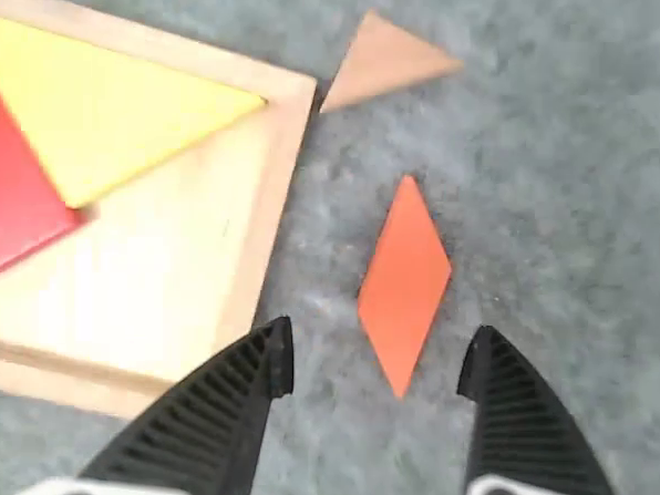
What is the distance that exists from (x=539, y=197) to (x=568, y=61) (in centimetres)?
4.6

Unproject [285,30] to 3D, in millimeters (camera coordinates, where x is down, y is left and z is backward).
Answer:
(-70, 15, -163)

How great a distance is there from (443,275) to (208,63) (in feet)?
0.332

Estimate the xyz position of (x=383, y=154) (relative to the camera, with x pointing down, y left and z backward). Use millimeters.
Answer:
(-31, -18, -171)

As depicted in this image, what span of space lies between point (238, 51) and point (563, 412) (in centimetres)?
13.7

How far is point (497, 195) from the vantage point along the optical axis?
17.5 centimetres

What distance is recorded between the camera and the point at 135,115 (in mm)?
157

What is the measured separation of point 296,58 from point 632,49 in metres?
0.114

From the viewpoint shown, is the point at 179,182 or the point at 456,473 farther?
the point at 456,473

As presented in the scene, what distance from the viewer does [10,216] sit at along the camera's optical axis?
15.4 cm

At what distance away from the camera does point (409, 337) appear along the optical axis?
172 millimetres

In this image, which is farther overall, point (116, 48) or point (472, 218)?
point (472, 218)

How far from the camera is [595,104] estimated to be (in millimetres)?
174

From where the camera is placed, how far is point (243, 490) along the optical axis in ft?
0.294

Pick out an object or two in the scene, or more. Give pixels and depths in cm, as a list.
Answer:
- orange parallelogram (405, 280): 16.9 cm
- tan triangle (382, 61): 15.8 cm

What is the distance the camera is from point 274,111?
0.159 m

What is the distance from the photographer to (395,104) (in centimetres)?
16.9
